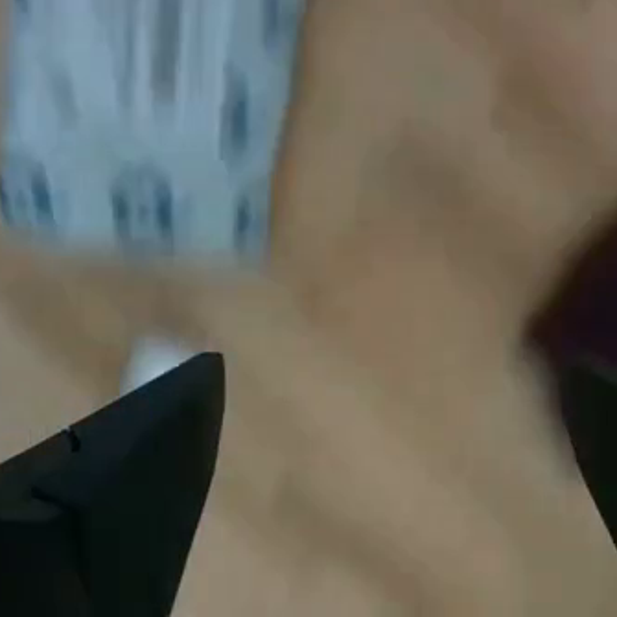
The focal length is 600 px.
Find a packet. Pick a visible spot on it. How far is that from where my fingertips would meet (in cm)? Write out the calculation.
Where the fingertips would meet: pixel (413, 389), depth ≈ 10.9 cm
Packet: pixel (151, 81), depth ≈ 22.6 cm
Ahead = object depth - fingertip depth = 22.6 - 10.9 = 11.7 cm
Right of the fingertips ≈ -8.8 cm
Down from the fingertips ≈ -9.7 cm
Total distance = √(ahead² + right² + down²) = √(11.7² + (-8.8)² + (-9.7)²) = 17.6 cm
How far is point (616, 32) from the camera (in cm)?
25.3
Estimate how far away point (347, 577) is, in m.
0.29
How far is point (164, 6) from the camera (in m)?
0.22
